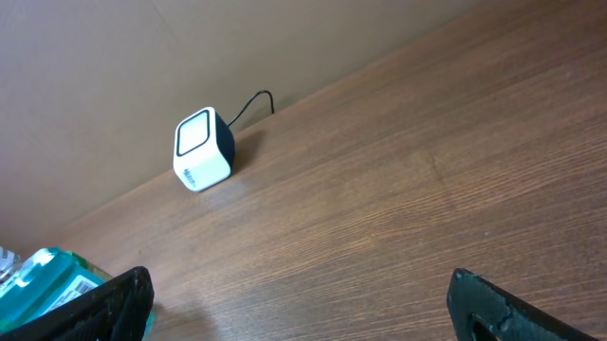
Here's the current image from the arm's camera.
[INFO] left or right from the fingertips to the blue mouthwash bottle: left
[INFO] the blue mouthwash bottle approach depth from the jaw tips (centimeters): 14
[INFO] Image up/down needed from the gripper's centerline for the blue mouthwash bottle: down
